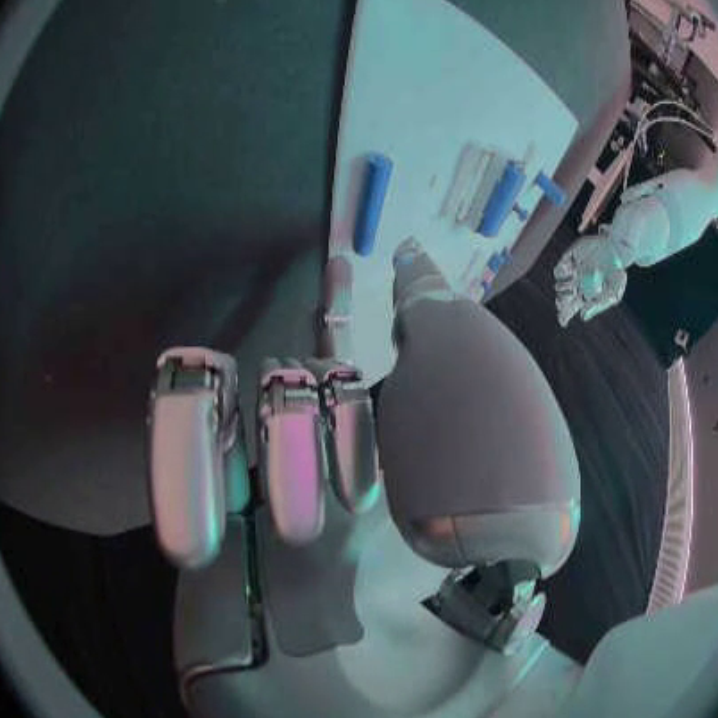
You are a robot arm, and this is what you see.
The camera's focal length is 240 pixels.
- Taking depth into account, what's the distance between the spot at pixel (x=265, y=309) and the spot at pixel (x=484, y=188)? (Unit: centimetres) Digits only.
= 19.5
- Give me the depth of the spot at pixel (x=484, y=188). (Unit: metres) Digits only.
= 0.170
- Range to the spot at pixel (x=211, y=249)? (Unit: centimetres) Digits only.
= 10.3
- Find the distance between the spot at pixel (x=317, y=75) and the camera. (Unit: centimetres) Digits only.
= 7.2
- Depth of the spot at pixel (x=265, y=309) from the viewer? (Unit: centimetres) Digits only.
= 15.2
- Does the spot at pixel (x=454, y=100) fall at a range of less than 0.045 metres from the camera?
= No
